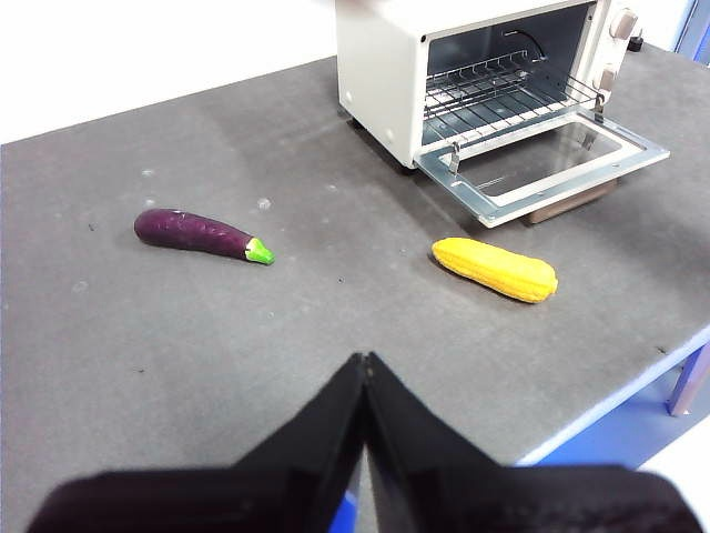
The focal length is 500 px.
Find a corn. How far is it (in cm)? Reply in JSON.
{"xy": [524, 278], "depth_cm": 50.3}
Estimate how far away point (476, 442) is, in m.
0.42
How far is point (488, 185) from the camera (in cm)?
67.1
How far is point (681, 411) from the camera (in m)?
1.19
